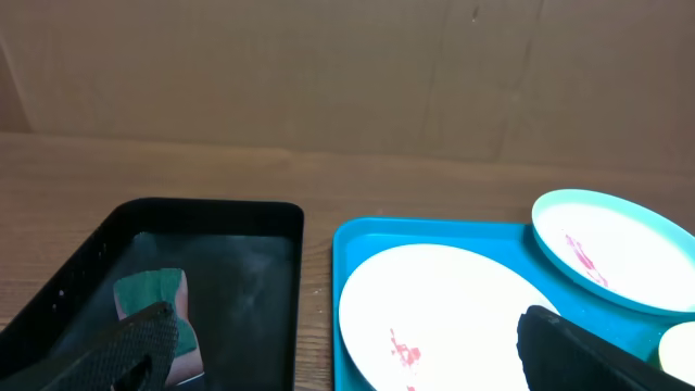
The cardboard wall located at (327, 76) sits 56.3cm from the camera.
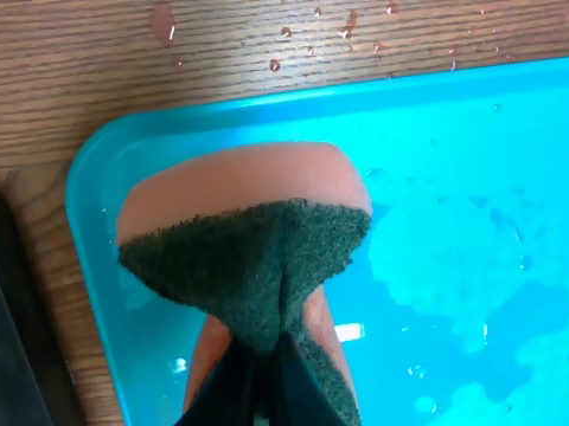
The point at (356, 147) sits 22.9cm from the camera.
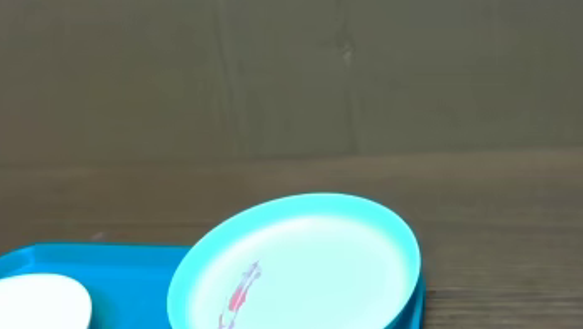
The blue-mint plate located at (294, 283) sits 41.1cm from the camera.
